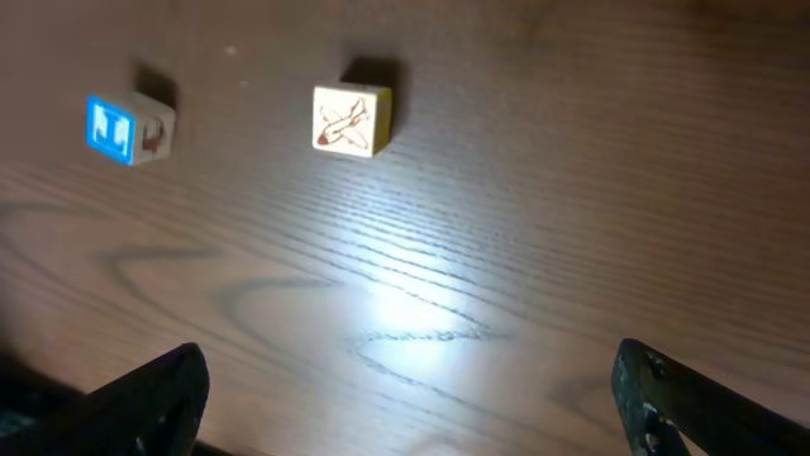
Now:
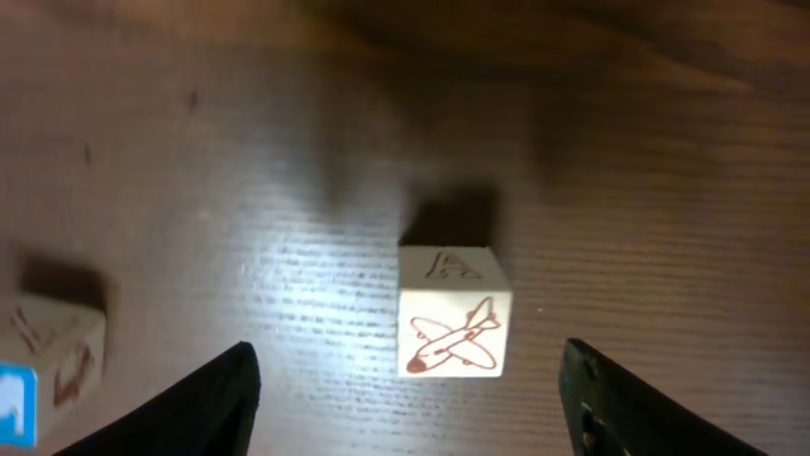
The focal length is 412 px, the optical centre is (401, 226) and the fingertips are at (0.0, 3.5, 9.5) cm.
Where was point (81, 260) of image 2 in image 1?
[165, 73]
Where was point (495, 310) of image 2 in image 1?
[366, 107]
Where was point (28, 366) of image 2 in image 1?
[132, 113]
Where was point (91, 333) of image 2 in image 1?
[165, 116]
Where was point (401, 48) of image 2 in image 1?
out of view
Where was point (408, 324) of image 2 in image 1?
[318, 112]
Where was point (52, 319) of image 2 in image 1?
[147, 103]
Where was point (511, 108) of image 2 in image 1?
out of view
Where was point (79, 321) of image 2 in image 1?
[160, 108]
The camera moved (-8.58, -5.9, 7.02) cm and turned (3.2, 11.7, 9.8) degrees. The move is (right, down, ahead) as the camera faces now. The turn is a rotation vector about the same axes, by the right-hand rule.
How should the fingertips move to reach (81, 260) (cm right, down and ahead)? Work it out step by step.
In image 1: (165, 73)
Lens distortion: small
Corrected for the turn = (165, 73) rotated by (-3.2, -11.7, -9.8) degrees = (17, 132)
Shift in y = 132 − 260 = -128 px
Pixels from centre = 132 − 226 = -94 px
Depth = (focal length × move down − pixels from centre × move ahead) / shift = (412 × (-5.9) − (-94) × 7.02) / (-128) = (-2430.8 − (-659.88)) / (-128) = -1770.92 / (-128) = 13.8 cm
Right of the camera = (x − centre x) × depth / focal length = (81 − 401) × 13.8 / 412 = -10.7 cm
Down from the camera = (y − centre y) × depth / focal length = (260 − 226) × 13.8 / 412 = 1.1 cm
From the fingertips = (right, down, depth) − fingertips = (-10.7, 1.1, 13.8) − (0.0, 3.5, 9.5) = (-10.7, -2.4, 4.3) cm
Between the fingers? no
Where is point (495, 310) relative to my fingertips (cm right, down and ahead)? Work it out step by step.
In image 1: (366, 107)
Lens distortion: small
Corrected for the turn = (366, 107) rotated by (-3.2, -11.7, -9.8) degrees = (261, 142)
Shift in x = 261 − 495 = -234 px
Pixels from centre = 261 − 401 = -140 px
Depth = (focal length × move right − pixels from centre × move ahead) / shift = (412 × (-8.58) − (-140) × 7.02) / (-234) = (-3534.96 − (-982.8)) / (-234) = -2552.16 / (-234) = 10.9 cm
Right of the camera = (x − centre x) × depth / focal length = (495 − 401) × 10.9 / 412 = 2.5 cm
Down from the camera = (y − centre y) × depth / focal length = (310 − 226) × 10.9 / 412 = 2.2 cm
From the fingertips = (right, down, depth) − fingertips = (2.5, 2.2, 10.9) − (0.0, 3.5, 9.5) = (2.5, -1.3, 1.4) cm
Between the fingers? no
